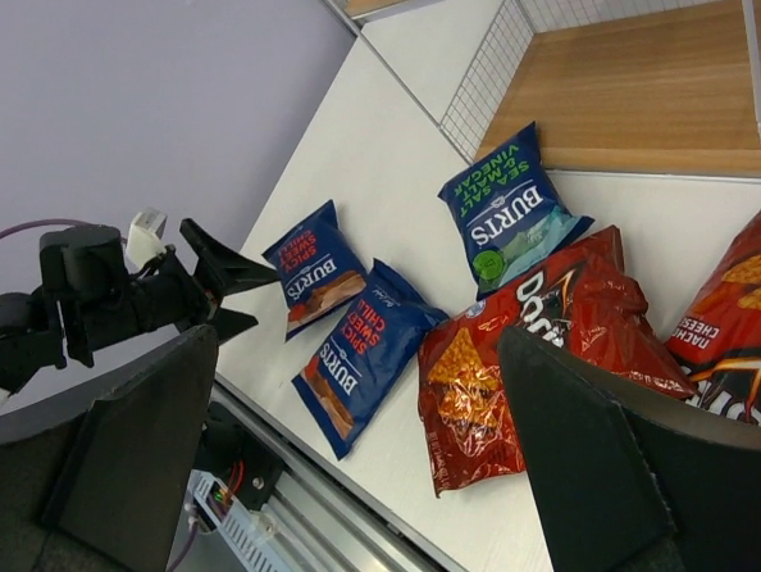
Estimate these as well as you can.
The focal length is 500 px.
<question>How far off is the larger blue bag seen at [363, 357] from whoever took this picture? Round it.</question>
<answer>Approximately 0.54 m</answer>
